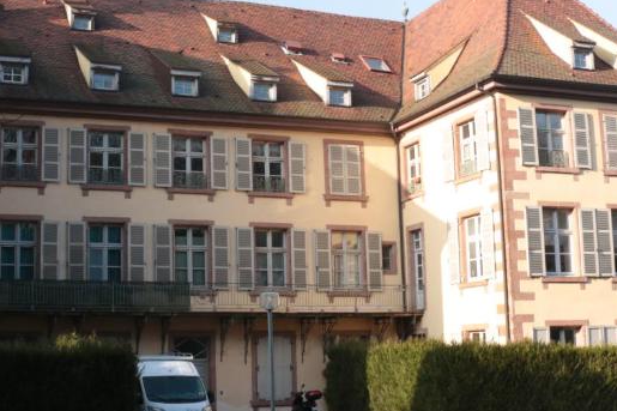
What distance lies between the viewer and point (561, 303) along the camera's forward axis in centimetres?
3039

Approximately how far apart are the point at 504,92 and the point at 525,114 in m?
0.87

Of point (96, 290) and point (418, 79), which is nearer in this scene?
point (96, 290)

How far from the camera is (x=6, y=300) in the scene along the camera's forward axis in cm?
2845

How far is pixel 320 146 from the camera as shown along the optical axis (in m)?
34.0

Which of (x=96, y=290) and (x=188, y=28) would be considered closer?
(x=96, y=290)

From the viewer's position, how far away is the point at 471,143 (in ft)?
104

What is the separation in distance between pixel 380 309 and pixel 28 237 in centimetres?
1102

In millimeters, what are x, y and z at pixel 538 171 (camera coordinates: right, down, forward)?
(6362, -940, 30768)

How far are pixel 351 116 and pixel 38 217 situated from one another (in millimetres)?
10625

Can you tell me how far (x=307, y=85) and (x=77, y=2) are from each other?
26.7 ft

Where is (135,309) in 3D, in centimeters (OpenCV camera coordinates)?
(-486, 295, 2997)

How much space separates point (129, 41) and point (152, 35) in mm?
1060

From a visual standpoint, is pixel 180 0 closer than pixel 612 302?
No

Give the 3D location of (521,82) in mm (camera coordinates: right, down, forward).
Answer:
(5889, -3440, 30647)

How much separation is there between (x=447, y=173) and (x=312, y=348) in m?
6.74

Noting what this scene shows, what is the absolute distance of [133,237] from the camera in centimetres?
3103

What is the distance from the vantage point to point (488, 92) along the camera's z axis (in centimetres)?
3069

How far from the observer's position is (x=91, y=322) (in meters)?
30.1

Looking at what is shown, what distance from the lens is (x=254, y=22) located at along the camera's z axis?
1504 inches

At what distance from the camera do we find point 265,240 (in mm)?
33064
